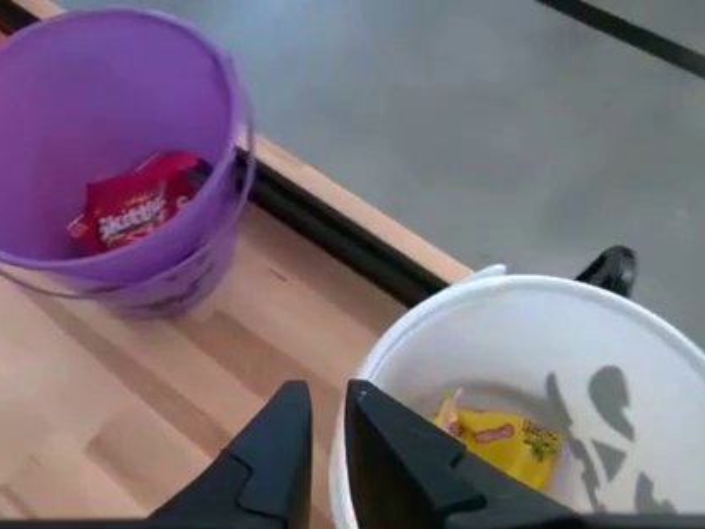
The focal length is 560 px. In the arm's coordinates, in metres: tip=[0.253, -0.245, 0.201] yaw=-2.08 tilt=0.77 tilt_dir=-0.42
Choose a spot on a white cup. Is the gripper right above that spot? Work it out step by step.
White cup: at (579, 309)
Going straight down, the gripper lands at: (337, 493)
Offset right in the picture ≈ 0.097 m
Offset up in the picture ≈ 0.059 m
Picture right, in the arm's axes = (cos(yaw), sin(yaw)) = (cos(-2.08), sin(-2.08)) = (-0.487, -0.873)
Picture up, in the arm's axes = (-sin(yaw), cos(yaw)) = (0.873, -0.487)
Move = offset right · picture right + offset up · picture up = 0.097 · (-0.487, -0.873) + 0.059 · (0.873, -0.487) = (0.004, -0.113) m
Goal = tip + move = (0.253, -0.245) + (0.004, -0.113) = (0.257, -0.358) m
Distance to move = √(0.004² + (-0.113)²) = 0.113 m
Lined up (within 0.02 m)? 0.113 ≥ 0.02, so no
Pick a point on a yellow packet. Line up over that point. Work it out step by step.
Yellow packet: at (502, 435)
Going straight down, the gripper lands at: (337, 493)
Offset right in the picture ≈ 0.085 m
Offset up in the picture ≈ 0.026 m
Picture right, in the arm's axes = (cos(yaw), sin(yaw)) = (cos(-2.08), sin(-2.08)) = (-0.487, -0.873)
Picture up, in the arm's axes = (-sin(yaw), cos(yaw)) = (0.873, -0.487)
Move = offset right · picture right + offset up · picture up = 0.085 · (-0.487, -0.873) + 0.026 · (0.873, -0.487) = (-0.019, -0.087) m
Goal = tip + move = (0.253, -0.245) + (-0.019, -0.087) = (0.234, -0.332) m
Distance to move = √((-0.019)² + (-0.087)²) = 0.089 m
Lined up already (within 0.02 m)? 0.089 ≥ 0.02, so no
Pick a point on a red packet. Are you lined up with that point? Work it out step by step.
Red packet: at (142, 202)
Going straight down, the gripper lands at: (337, 493)
Offset right in the picture ≈ -0.111 m
Offset up in the picture ≈ 0.167 m
Picture right, in the arm's axes = (cos(yaw), sin(yaw)) = (cos(-2.08), sin(-2.08)) = (-0.487, -0.873)
Picture up, in the arm's axes = (-sin(yaw), cos(yaw)) = (0.873, -0.487)
Move = offset right · picture right + offset up · picture up = -0.111 · (-0.487, -0.873) + 0.167 · (0.873, -0.487) = (0.200, 0.016) m
Goal = tip + move = (0.253, -0.245) + (0.200, 0.016) = (0.453, -0.229) m
Distance to move = √(0.200² + 0.016²) = 0.201 m
Lined up (within 0.02 m)? 0.201 ≥ 0.02, so no
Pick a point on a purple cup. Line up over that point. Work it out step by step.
Purple cup: at (81, 154)
Going straight down, the gripper lands at: (337, 493)
Offset right in the picture ≈ -0.149 m
Offset up in the picture ≈ 0.194 m
Picture right, in the arm's axes = (cos(yaw), sin(yaw)) = (cos(-2.08), sin(-2.08)) = (-0.487, -0.873)
Picture up, in the arm's axes = (-sin(yaw), cos(yaw)) = (0.873, -0.487)
Move = offset right · picture right + offset up · picture up = -0.149 · (-0.487, -0.873) + 0.194 · (0.873, -0.487) = (0.242, 0.036) m
Goal = tip + move = (0.253, -0.245) + (0.242, 0.036) = (0.495, -0.209) m
Distance to move = √(0.242² + 0.036²) = 0.245 m
Lined up already (within 0.02 m)? 0.245 ≥ 0.02, so no
